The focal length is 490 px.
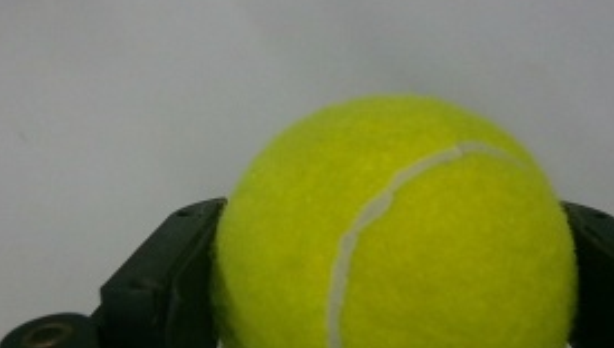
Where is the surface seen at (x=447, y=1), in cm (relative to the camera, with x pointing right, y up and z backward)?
(5.6, 6.9, -19.4)

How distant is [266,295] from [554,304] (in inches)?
1.50

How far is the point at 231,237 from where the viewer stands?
0.069 meters

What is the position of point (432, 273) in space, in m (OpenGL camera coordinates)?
(0.014, -0.011, -0.054)

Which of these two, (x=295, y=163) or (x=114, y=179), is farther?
(x=114, y=179)

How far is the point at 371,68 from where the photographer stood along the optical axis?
186mm

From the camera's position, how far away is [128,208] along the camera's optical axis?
17.2 centimetres

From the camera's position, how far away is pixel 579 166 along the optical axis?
169 mm

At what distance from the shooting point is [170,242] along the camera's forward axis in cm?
7.7

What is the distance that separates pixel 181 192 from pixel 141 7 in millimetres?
79

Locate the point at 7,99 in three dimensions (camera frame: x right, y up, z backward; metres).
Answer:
(-0.109, 0.027, -0.188)

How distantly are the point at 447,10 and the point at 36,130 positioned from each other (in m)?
0.161

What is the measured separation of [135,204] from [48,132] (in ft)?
0.142

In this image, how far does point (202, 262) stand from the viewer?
7.6 cm

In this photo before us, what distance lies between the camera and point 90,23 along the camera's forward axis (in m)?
0.197

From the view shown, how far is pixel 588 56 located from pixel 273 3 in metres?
0.125

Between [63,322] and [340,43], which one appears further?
[340,43]

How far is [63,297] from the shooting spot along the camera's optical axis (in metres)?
0.164

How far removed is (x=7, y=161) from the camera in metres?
0.180

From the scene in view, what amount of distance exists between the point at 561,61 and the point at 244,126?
0.406 feet

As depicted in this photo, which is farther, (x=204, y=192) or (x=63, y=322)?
(x=204, y=192)
